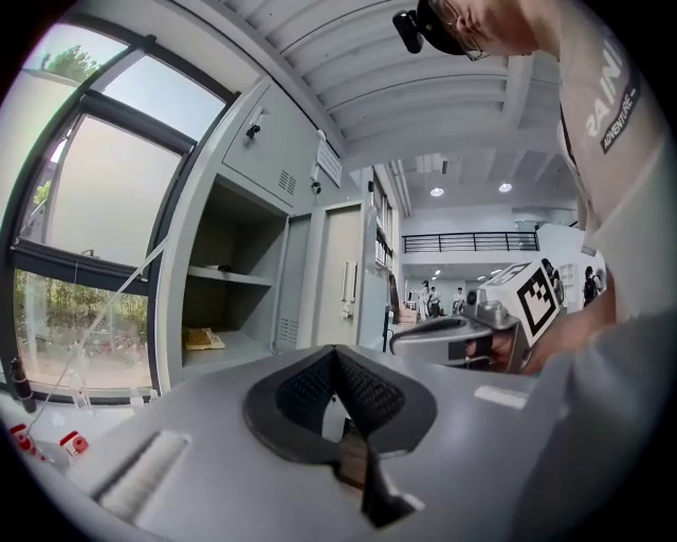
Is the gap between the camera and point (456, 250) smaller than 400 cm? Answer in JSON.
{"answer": false}
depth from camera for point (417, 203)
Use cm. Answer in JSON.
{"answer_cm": 627.4}
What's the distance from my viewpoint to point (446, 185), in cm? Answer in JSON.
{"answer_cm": 501.4}
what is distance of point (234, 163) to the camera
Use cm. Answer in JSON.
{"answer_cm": 30.7}
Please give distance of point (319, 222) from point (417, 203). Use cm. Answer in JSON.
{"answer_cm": 738.0}
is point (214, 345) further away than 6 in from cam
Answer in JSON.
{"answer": true}
